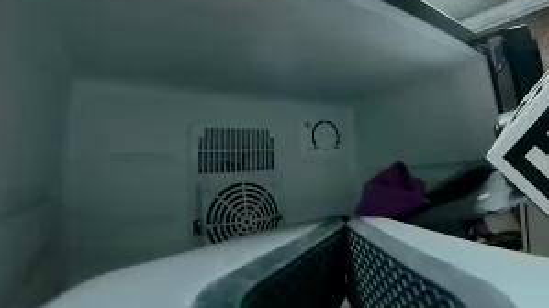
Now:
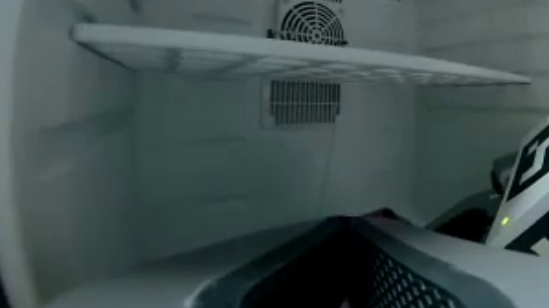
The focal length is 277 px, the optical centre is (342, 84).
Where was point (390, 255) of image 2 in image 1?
on the gripper
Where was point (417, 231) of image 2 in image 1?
on the gripper
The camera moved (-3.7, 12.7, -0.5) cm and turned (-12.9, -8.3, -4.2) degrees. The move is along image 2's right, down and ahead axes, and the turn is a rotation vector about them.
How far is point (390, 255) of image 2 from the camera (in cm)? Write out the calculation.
Same point in image 1: it moves with the camera, so can't triangulate
Estimated depth ≈ 7.9 cm
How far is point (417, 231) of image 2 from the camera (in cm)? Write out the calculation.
Same point in image 1: it moves with the camera, so can't triangulate
Estimated depth ≈ 9.5 cm
